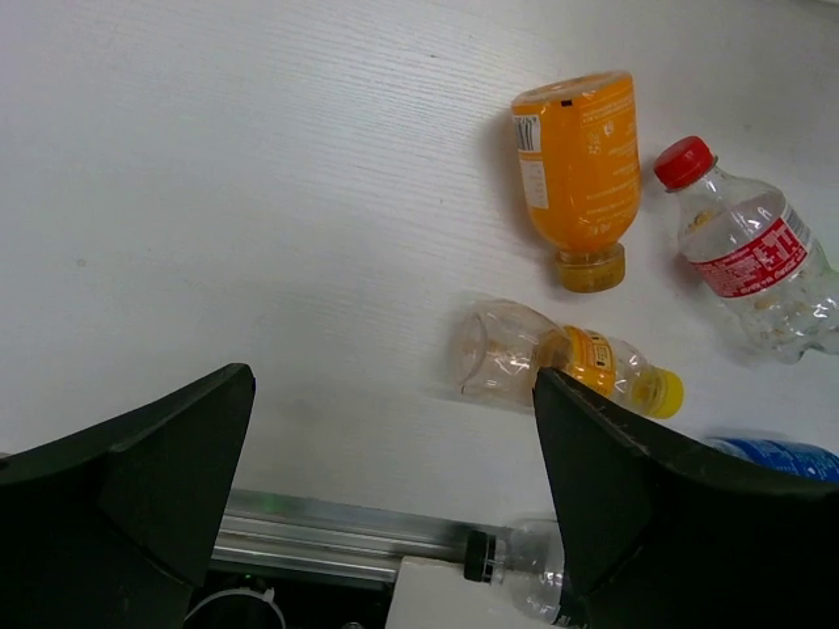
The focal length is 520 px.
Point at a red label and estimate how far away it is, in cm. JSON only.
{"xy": [758, 265], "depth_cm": 29.3}
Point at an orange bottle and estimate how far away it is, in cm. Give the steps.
Position in the image: (574, 125)
Endpoints: (525, 193), (638, 176)
Span in the image = √((638 − 525)² + (193 − 176)²) = 114 px
Actual span ≈ 5.9 cm
Depth = focal length × actual span ÷ span in the image = 520 × 5.9 ÷ 114 = 26.9 cm
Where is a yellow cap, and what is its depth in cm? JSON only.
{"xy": [671, 393], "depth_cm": 31.7}
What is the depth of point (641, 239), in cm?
33.7
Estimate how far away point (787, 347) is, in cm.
32.3
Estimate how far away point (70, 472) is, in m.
0.073
